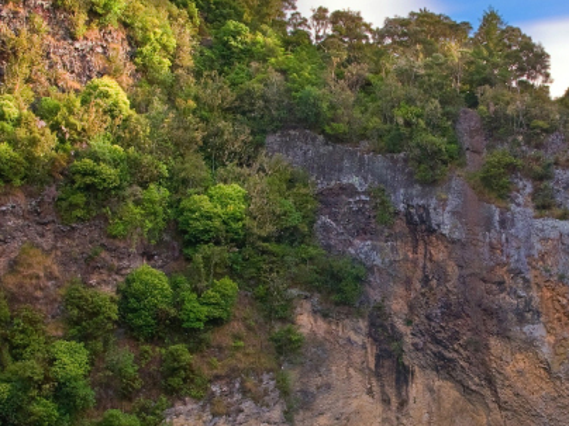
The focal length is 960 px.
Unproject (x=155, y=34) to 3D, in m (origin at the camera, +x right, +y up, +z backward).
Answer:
(-5.59, 7.97, -44.94)

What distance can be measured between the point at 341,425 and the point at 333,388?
1448mm

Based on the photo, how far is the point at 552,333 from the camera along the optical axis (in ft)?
123

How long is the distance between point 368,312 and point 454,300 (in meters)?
3.52

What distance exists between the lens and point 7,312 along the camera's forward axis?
34295mm

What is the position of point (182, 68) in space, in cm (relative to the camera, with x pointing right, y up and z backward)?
(-450, 658, -4547)

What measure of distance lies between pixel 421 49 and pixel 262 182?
1439cm

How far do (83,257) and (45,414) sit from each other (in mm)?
7151

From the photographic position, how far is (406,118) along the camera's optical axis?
41.8 m

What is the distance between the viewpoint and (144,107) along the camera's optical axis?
140ft

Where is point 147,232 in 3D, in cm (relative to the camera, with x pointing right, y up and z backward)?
(-516, -79, -3832)

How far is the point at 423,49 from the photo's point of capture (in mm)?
50659

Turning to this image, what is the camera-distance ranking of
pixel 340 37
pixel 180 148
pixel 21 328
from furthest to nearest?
pixel 340 37 → pixel 180 148 → pixel 21 328

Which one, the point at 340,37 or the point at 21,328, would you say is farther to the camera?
the point at 340,37

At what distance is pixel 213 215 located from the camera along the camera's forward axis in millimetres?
38529

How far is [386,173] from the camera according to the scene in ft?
134

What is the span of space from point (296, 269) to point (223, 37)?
14914 mm

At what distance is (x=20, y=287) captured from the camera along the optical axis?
117 ft

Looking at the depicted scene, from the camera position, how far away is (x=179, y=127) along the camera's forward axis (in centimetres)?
4154

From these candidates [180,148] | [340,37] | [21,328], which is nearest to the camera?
[21,328]

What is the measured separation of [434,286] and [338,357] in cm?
492

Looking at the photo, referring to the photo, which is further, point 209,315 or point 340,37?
point 340,37

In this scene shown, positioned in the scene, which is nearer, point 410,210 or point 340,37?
point 410,210
